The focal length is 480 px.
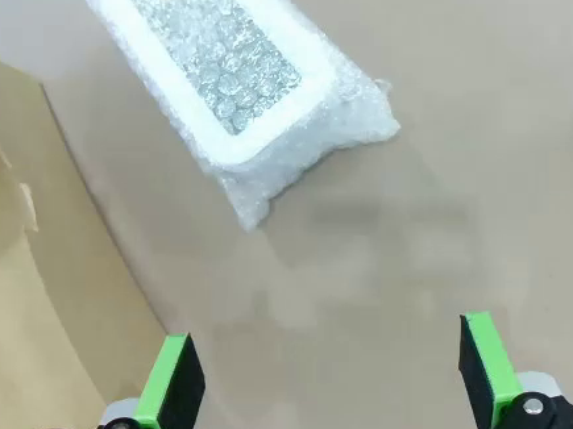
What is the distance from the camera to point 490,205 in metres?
0.232

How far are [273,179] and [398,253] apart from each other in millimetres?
75

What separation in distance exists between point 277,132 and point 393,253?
89mm

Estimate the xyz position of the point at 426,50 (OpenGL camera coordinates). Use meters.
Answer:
(0.076, 0.090, -0.245)

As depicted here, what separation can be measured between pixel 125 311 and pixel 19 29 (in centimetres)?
24.2

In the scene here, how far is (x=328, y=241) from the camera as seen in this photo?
0.820ft

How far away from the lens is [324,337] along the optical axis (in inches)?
9.71

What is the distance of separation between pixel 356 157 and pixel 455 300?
91 millimetres

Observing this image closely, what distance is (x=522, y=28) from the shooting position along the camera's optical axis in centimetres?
23.3

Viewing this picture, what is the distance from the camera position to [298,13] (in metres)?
0.209

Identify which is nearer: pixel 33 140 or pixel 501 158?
pixel 501 158

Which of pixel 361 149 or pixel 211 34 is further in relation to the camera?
pixel 361 149

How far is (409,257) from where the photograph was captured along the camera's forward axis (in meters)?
0.240

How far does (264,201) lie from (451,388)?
0.138m

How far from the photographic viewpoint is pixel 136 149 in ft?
0.920

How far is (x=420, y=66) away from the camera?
24.5cm

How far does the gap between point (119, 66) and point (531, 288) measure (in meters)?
0.280

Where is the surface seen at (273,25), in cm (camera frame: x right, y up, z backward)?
(-0.7, 8.6, -20.7)

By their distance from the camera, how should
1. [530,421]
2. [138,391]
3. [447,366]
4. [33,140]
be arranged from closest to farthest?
[530,421] → [138,391] → [447,366] → [33,140]

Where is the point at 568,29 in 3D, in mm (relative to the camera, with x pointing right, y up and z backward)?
(160, 106, -227)

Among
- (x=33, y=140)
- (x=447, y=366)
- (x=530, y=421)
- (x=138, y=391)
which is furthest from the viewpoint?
(x=33, y=140)

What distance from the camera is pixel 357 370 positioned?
0.791ft

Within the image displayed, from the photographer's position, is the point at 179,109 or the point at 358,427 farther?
the point at 358,427
